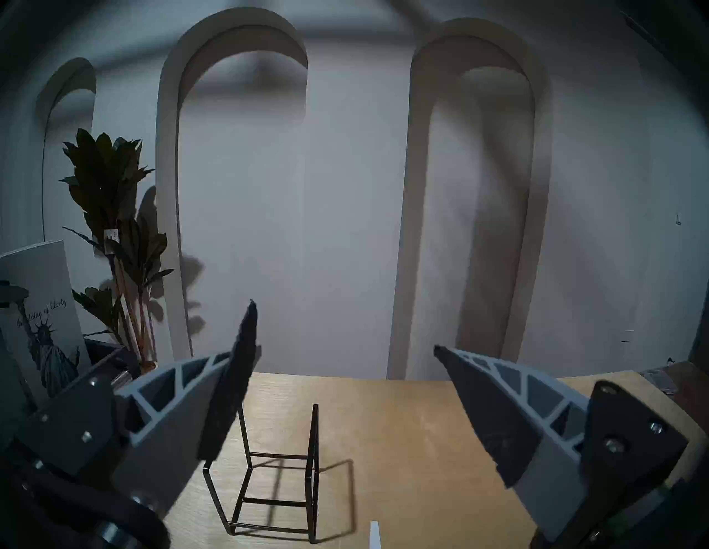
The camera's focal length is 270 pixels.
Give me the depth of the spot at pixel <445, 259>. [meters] 1.59
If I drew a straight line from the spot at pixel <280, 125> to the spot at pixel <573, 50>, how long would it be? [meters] 1.75
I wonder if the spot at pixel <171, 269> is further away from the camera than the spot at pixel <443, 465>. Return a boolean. True
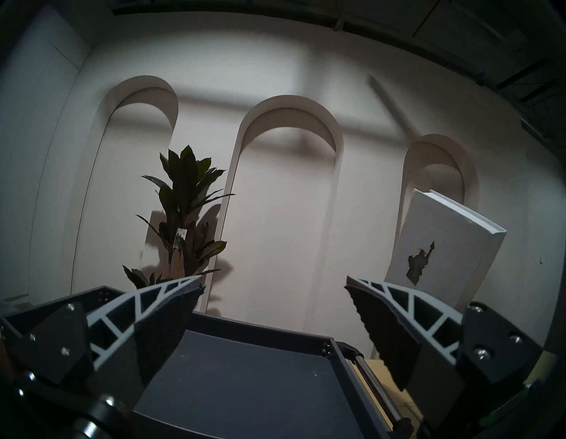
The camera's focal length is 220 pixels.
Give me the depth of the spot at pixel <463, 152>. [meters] 1.66
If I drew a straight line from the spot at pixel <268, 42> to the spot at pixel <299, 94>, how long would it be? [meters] 0.58
